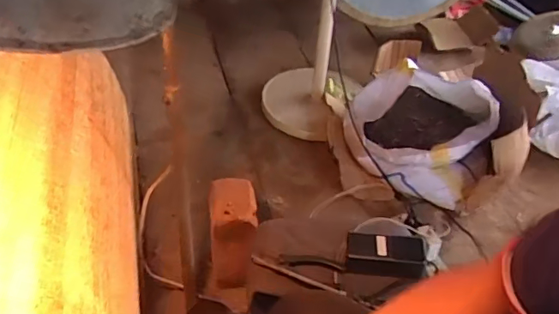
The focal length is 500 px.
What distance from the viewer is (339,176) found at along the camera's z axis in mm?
1296

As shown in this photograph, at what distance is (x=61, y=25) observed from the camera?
0.539 ft

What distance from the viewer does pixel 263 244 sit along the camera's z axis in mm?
976

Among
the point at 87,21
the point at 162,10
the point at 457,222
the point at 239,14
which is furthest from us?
the point at 239,14

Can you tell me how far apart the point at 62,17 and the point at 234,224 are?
787 mm

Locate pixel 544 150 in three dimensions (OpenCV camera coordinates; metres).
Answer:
(0.718, -0.017, 1.349)

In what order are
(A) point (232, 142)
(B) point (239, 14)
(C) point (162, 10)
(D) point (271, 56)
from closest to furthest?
(C) point (162, 10)
(A) point (232, 142)
(D) point (271, 56)
(B) point (239, 14)

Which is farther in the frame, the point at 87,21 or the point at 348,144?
the point at 348,144

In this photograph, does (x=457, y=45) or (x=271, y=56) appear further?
(x=457, y=45)

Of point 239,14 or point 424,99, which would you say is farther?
point 239,14

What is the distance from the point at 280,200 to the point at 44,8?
109.5 cm

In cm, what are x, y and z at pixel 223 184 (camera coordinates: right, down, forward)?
(-10.7, 5.3, 95.4)

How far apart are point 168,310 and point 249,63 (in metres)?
0.842

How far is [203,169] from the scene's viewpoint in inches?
47.62

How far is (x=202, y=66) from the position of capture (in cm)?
153.8

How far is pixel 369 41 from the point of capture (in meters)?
1.769

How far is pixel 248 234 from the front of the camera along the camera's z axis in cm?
95.2

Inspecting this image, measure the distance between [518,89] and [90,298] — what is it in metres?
1.302

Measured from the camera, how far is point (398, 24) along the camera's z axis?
5.647ft

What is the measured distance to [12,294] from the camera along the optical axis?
1.139 ft

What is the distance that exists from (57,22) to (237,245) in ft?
2.758

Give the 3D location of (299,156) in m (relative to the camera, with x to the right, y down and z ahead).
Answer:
(0.054, -0.001, 1.343)

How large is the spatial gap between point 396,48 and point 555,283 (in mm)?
1271
